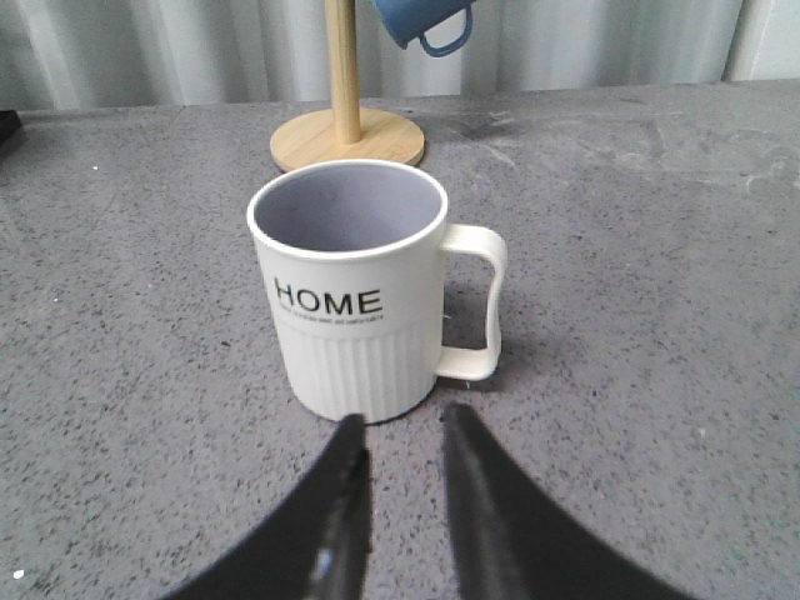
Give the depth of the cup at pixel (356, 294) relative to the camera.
22.3cm

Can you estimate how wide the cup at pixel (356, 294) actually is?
9.8cm

